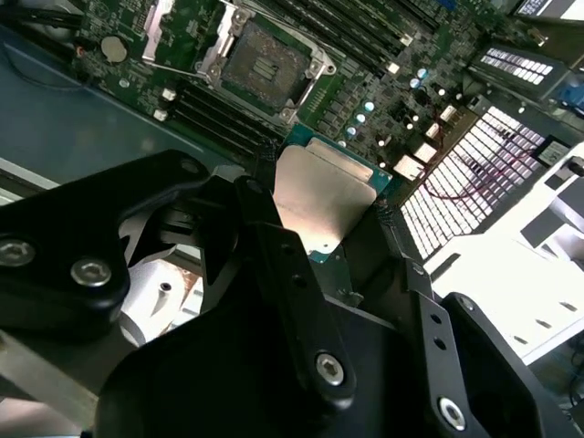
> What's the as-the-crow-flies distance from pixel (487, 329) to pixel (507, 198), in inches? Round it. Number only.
5
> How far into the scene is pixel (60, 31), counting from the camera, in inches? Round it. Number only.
12
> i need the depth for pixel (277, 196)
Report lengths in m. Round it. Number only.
0.14
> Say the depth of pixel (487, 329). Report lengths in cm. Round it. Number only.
10
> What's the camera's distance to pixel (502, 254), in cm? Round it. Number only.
43
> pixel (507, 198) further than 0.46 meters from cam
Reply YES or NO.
NO.
